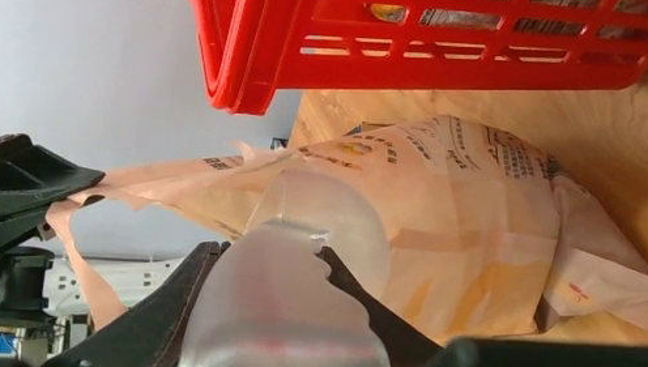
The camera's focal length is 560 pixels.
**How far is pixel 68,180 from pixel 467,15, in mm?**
244 mm.

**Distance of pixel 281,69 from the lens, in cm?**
23.0 cm.

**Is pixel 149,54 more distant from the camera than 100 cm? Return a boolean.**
False

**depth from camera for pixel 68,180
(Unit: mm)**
331 mm.

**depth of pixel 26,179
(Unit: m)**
0.340 m.

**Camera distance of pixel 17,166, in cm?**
34.8 cm.

